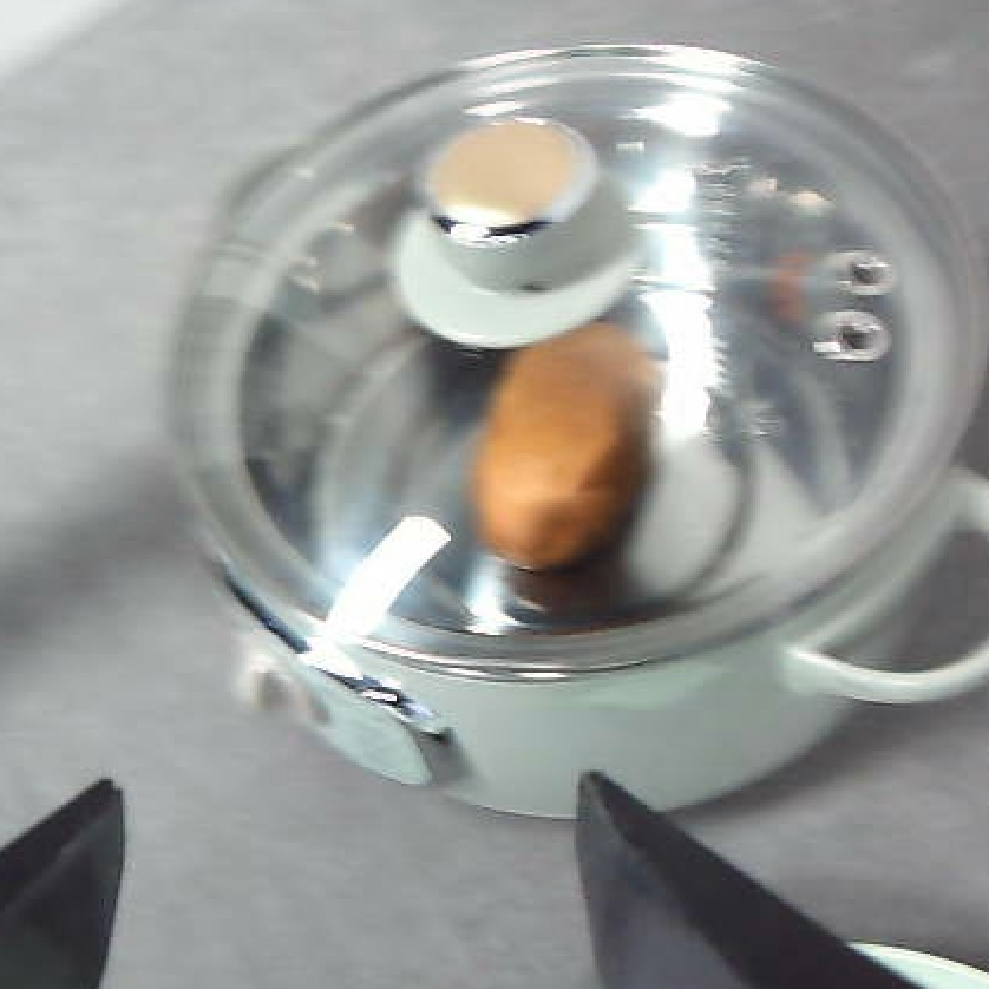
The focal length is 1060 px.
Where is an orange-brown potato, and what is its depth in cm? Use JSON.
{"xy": [565, 454], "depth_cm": 34.3}
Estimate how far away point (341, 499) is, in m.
0.426
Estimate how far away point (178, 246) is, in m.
0.596
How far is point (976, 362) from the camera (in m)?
0.286
